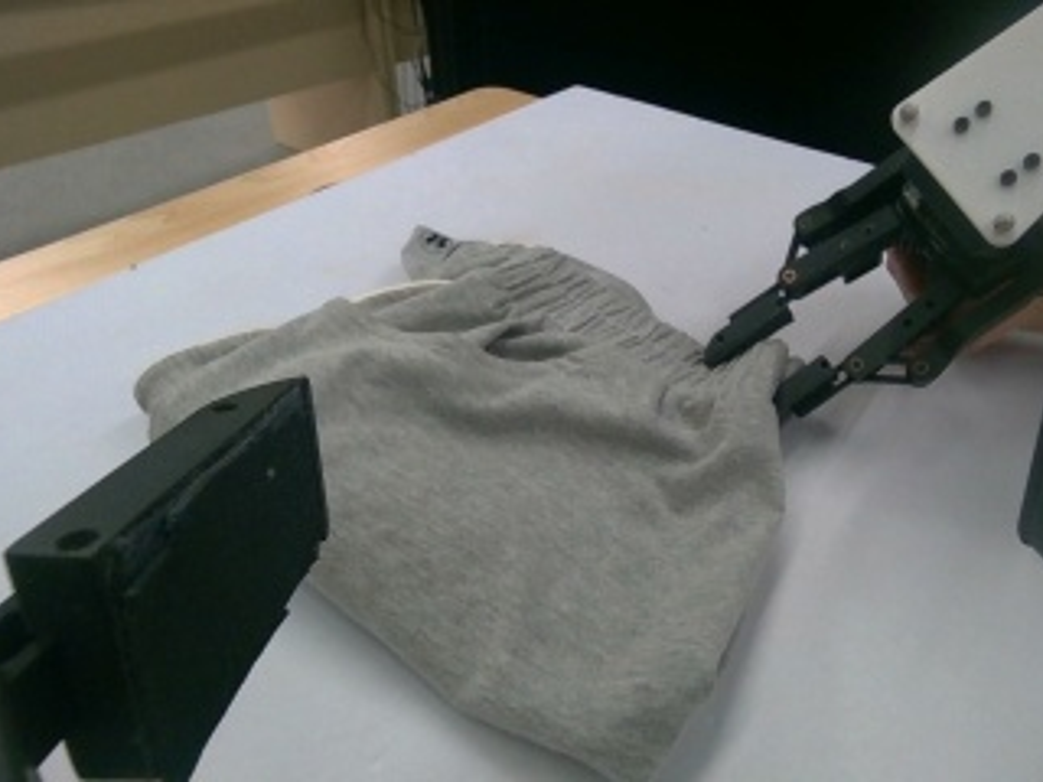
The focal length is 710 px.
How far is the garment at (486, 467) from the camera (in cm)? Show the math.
Real size ≈ 21.5 cm
Edges: (208, 342), (758, 590)
Size in pixels = √((758 - 208)² + (590 - 342)²) = 603 px
Distance from the camera = focal length × real size / size in pixels = 710 × 21.5 / 603 = 25.3 cm
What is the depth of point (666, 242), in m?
0.414
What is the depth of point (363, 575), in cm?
20.7
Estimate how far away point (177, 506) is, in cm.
6.2
